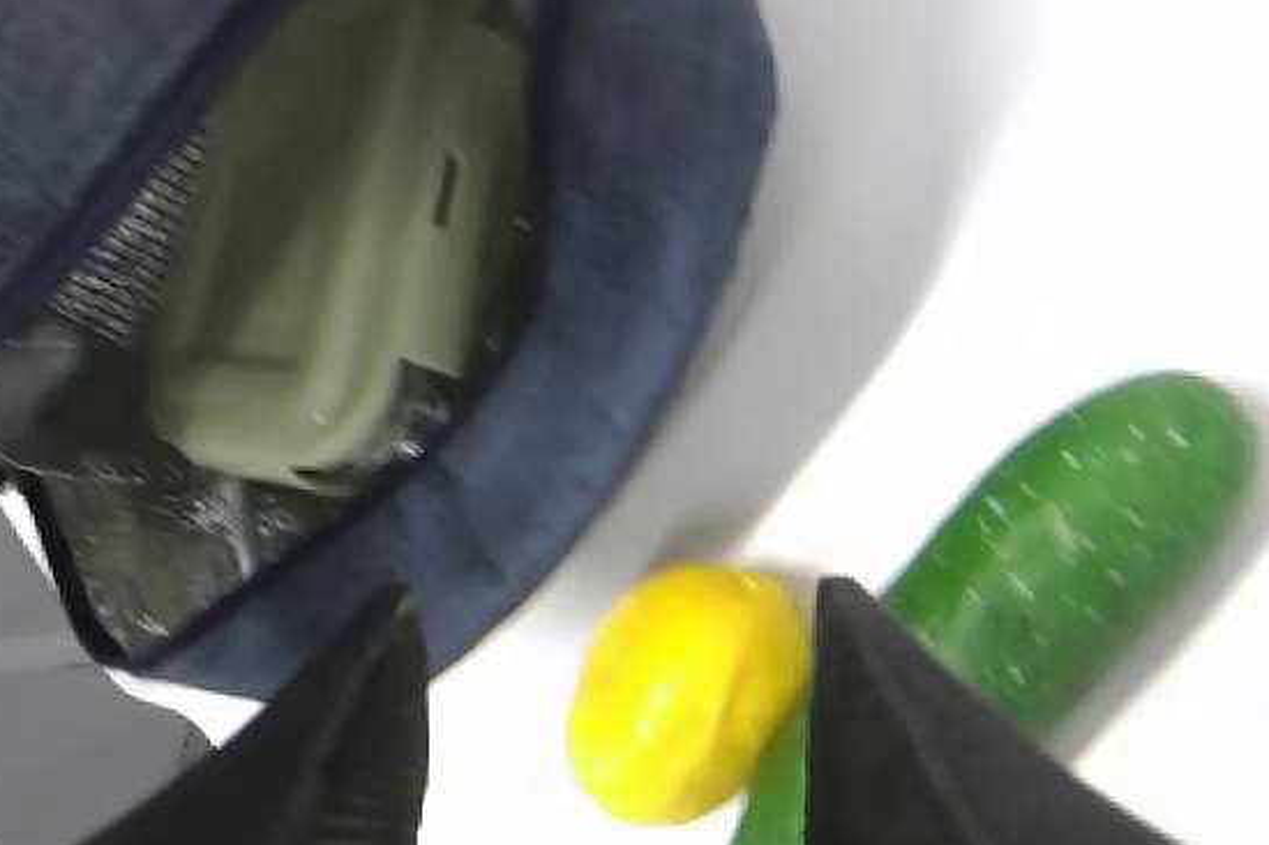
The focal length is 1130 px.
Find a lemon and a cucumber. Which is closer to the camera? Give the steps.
Lemon: at (686, 691), depth ≈ 25.6 cm
Cucumber: at (1027, 578), depth ≈ 21.4 cm
Depths: 21.4 < 25.6
Closer: cucumber
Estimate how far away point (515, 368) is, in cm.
26.4
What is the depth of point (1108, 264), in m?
0.248
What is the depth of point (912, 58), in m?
0.287
